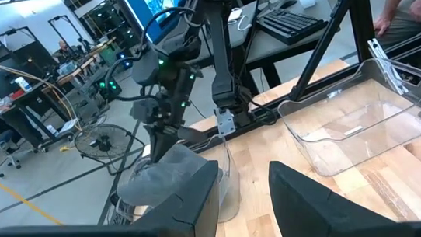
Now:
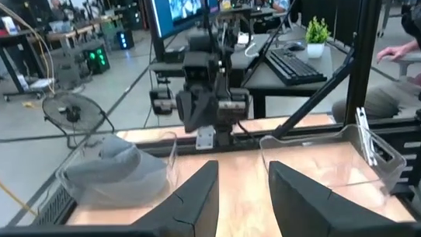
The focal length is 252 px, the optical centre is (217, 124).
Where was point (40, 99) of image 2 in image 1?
[72, 140]
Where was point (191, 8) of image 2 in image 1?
[171, 4]
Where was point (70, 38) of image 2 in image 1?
[77, 76]
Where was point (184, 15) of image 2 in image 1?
[167, 14]
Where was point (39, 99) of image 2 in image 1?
[71, 141]
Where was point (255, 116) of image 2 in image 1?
[270, 86]
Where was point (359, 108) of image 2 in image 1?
[370, 40]
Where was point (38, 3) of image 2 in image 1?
[39, 55]
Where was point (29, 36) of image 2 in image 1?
[42, 87]
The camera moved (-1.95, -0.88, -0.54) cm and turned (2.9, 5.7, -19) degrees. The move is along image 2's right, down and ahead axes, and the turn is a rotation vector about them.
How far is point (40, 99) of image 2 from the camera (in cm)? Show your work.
Match in image 1: (72, 140)
Lens distortion: small
Without the rotation = (72, 140) rotated by (-2.9, -5.7, 19) degrees = (38, 98)
Shift in x = 38 − 40 = -2 px, too small to triangulate
Depth ≈ 395.1 cm
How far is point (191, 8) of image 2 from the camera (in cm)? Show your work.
Match in image 1: (171, 4)
Lens distortion: small
Without the rotation = (171, 4) rotated by (-2.9, -5.7, 19) degrees = (186, 5)
Shift in x = 186 − 191 = -5 px, too small to triangulate
Depth ≈ 122.8 cm
